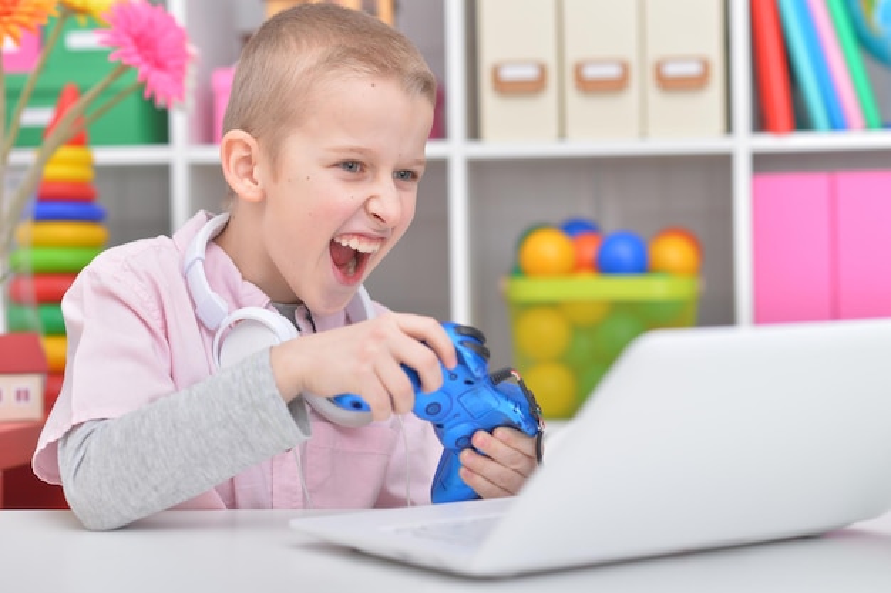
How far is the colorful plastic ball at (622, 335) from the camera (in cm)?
226.8
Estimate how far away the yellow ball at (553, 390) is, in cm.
226.6
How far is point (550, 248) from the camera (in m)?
2.270
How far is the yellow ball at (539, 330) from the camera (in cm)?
228.9
